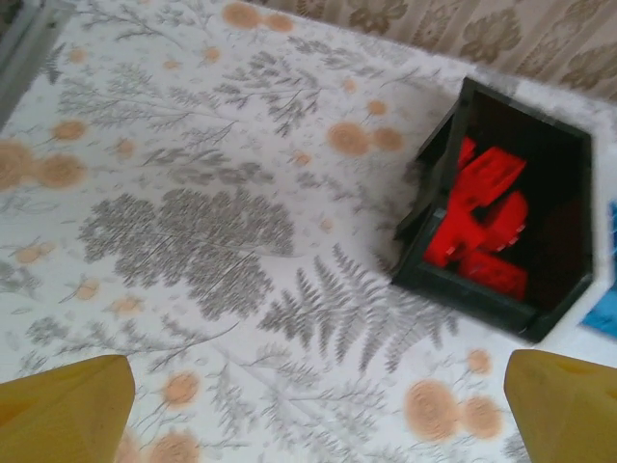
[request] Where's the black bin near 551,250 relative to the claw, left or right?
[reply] Right.
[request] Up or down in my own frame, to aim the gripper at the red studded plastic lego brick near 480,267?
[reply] Down.
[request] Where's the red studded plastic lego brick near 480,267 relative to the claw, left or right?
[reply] Right.
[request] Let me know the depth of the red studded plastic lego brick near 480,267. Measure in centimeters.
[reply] 30.0cm.
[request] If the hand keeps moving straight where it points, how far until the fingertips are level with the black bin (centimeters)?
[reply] 18.8cm.
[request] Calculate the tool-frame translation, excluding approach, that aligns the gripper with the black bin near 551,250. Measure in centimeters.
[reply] Right 18.6cm and down 6.8cm.
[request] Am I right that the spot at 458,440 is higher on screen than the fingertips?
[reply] No.
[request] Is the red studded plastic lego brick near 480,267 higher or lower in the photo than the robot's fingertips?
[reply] Higher.
